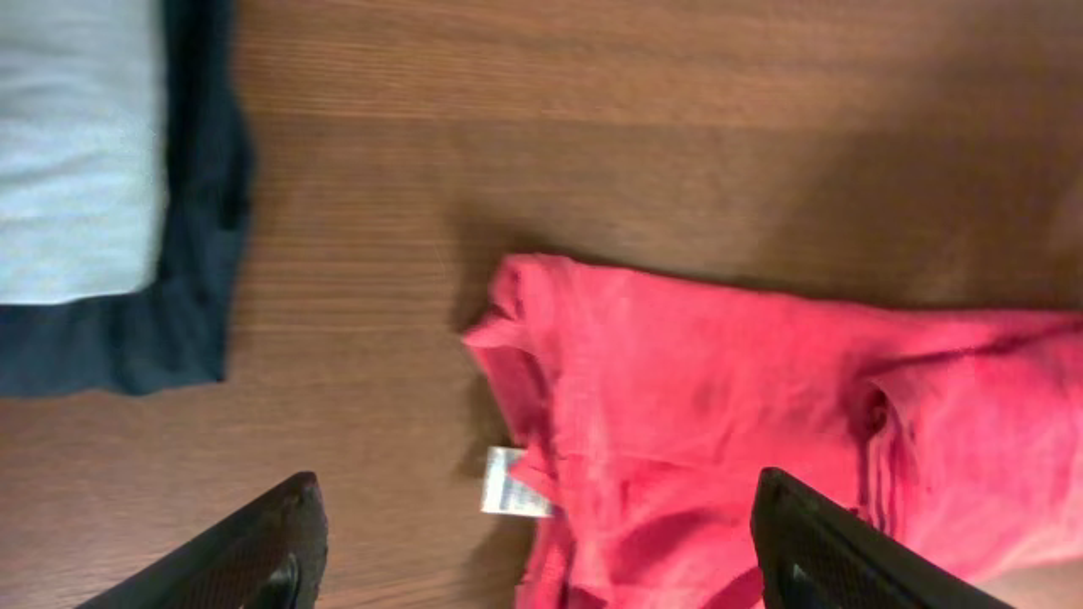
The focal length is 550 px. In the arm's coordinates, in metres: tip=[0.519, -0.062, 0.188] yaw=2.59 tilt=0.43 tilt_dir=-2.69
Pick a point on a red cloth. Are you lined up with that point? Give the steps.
Red cloth: at (674, 383)
Spot straight below the gripper: (448, 335)
Gap right in the picture ≈ 0.118 m
Gap up in the picture ≈ -0.026 m
Picture right, in the arm's axes = (cos(yaw), sin(yaw)) = (cos(2.59), sin(2.59)) = (-0.852, 0.524)
Picture up, in the arm's axes = (-sin(yaw), cos(yaw)) = (-0.524, -0.852)
Move = gap right × picture right + gap up × picture up = 0.118 × (-0.852, 0.524) + (-0.026) × (-0.524, -0.852) = (-0.087, 0.084) m
Target = tip + move = (0.519, -0.062) + (-0.087, 0.084) = (0.432, 0.022) m
Length of the move = √((-0.087)² + 0.084²) = 0.121 m
Lined up (within 0.02 m)? 0.121 ≥ 0.02, so no
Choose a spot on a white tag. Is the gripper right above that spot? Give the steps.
White tag: at (510, 498)
Spot straight below the gripper: (448, 335)
Gap right in the picture ≈ 0.032 m
Gap up in the picture ≈ -0.087 m
Picture right, in the arm's axes = (cos(yaw), sin(yaw)) = (cos(2.59), sin(2.59)) = (-0.852, 0.524)
Picture up, in the arm's axes = (-sin(yaw), cos(yaw)) = (-0.524, -0.852)
Move = gap right × picture right + gap up × picture up = 0.032 × (-0.852, 0.524) + (-0.087) × (-0.524, -0.852) = (0.018, 0.091) m
Target = tip + move = (0.519, -0.062) + (0.018, 0.091) = (0.537, 0.029) m
Length of the move = √(0.018² + 0.091²) = 0.093 m
Lined up (within 0.02 m)? 0.093 ≥ 0.02, so no
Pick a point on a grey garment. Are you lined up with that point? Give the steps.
Grey garment: at (80, 48)
Spot straight below the gripper: (448, 335)
Gap right in the picture ≈ -0.118 m
Gap up in the picture ≈ 0.104 m
Picture right, in the arm's axes = (cos(yaw), sin(yaw)) = (cos(2.59), sin(2.59)) = (-0.852, 0.524)
Picture up, in the arm's axes = (-sin(yaw), cos(yaw)) = (-0.524, -0.852)
Move = gap right × picture right + gap up × picture up = -0.118 × (-0.852, 0.524) + 0.104 × (-0.524, -0.852) = (0.046, -0.150) m
Target = tip + move = (0.519, -0.062) + (0.046, -0.150) = (0.565, -0.212) m
Length of the move = √(0.046² + (-0.150)²) = 0.157 m
Lined up (within 0.02 m)? 0.157 ≥ 0.02, so no
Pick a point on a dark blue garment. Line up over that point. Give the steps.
Dark blue garment: at (132, 344)
Spot straight below the gripper: (448, 335)
Gap right in the picture ≈ -0.131 m
Gap up in the picture ≈ 0.004 m
Picture right, in the arm's axes = (cos(yaw), sin(yaw)) = (cos(2.59), sin(2.59)) = (-0.852, 0.524)
Picture up, in the arm's axes = (-sin(yaw), cos(yaw)) = (-0.524, -0.852)
Move = gap right × picture right + gap up × picture up = -0.131 × (-0.852, 0.524) + 0.004 × (-0.524, -0.852) = (0.110, -0.072) m
Target = tip + move = (0.519, -0.062) + (0.110, -0.072) = (0.629, -0.134) m
Length of the move = √(0.110² + (-0.072)²) = 0.131 m
Already lined up (within 0.02 m)? 0.131 ≥ 0.02, so no
